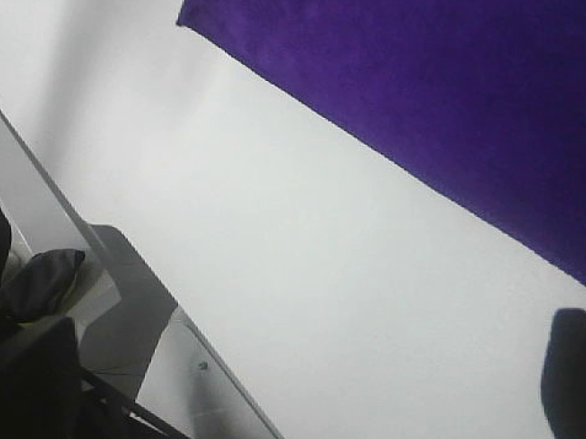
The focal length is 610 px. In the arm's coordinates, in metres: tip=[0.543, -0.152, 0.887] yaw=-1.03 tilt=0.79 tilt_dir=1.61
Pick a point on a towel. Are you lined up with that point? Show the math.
Towel: at (468, 71)
Where the gripper would land if it went straight down: (568, 276)
Error right in the picture ≈ -0.045 m
Error up in the picture ≈ 0.085 m
Picture right, in the arm's axes = (cos(yaw), sin(yaw)) = (cos(-1.03), sin(-1.03)) = (0.515, -0.857)
Picture up, in the arm's axes = (-sin(yaw), cos(yaw)) = (0.857, 0.515)
Move = error right × picture right + error up × picture up = -0.045 × (0.515, -0.857) + 0.085 × (0.857, 0.515) = (0.050, 0.082) m
Goal = tip + move = (0.543, -0.152) + (0.050, 0.082) = (0.593, -0.070) m
Length of the move = √(0.050² + 0.082²) = 0.096 m
Lined up (within 0.02 m)? 0.096 ≥ 0.02, so no
